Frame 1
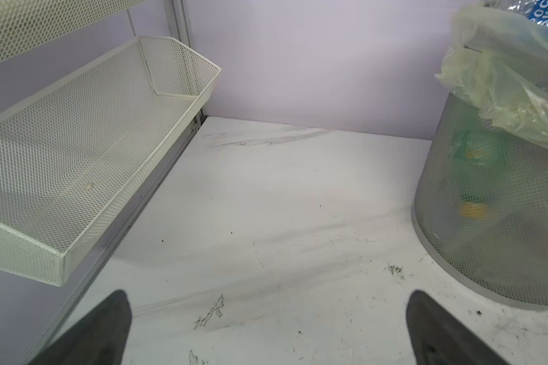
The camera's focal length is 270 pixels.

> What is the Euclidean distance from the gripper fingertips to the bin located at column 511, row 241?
~32.9 cm.
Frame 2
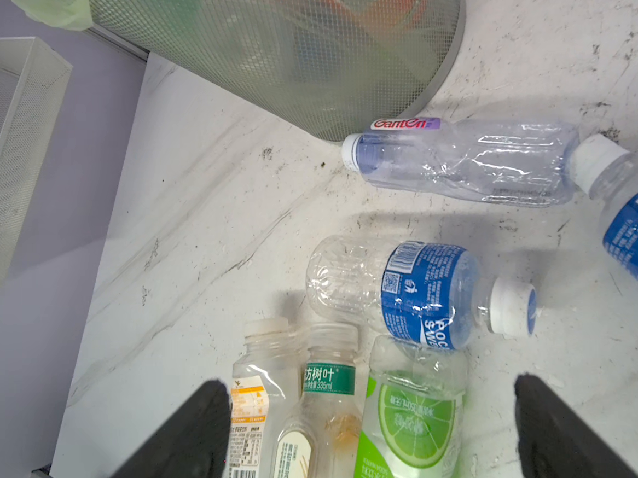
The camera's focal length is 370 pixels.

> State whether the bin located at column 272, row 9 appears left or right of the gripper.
Left.
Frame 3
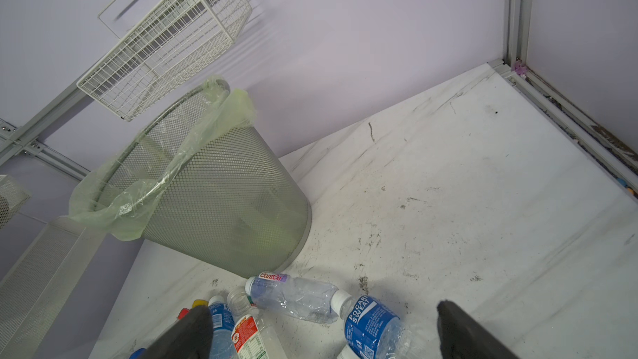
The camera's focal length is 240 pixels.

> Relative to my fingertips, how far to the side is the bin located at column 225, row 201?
12.9 cm to the left.
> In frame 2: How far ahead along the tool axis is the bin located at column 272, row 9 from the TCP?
~17.2 cm.
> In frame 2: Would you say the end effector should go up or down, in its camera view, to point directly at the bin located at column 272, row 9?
Up.
